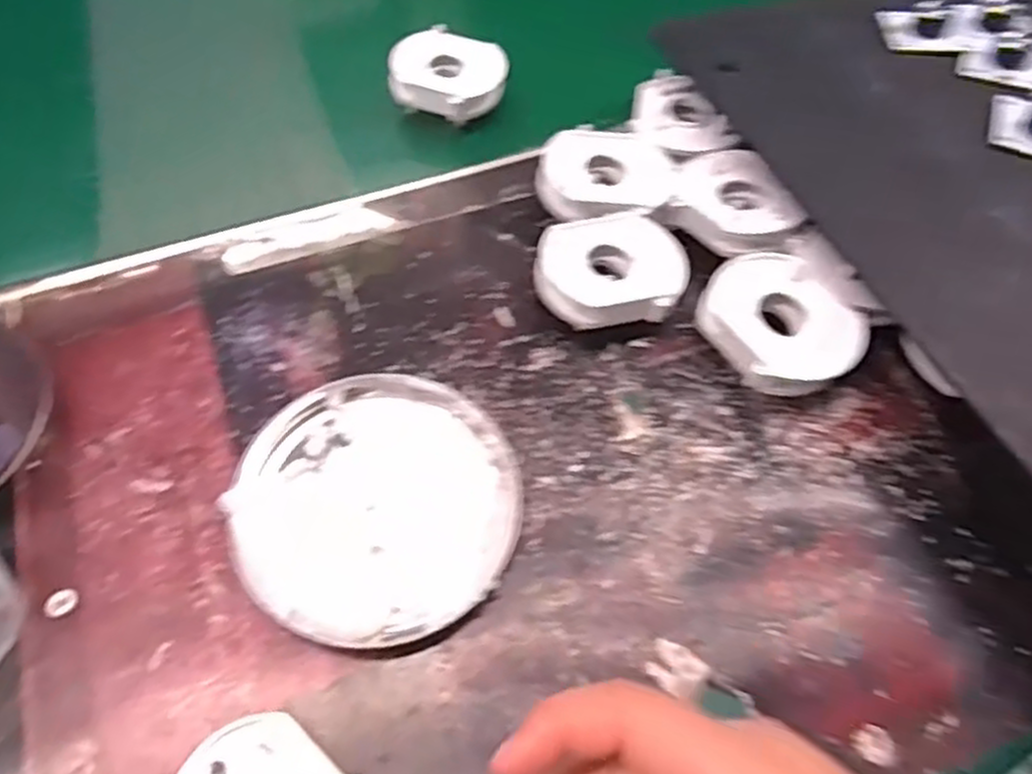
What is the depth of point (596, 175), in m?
0.427
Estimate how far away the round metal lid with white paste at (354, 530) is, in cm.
36.0
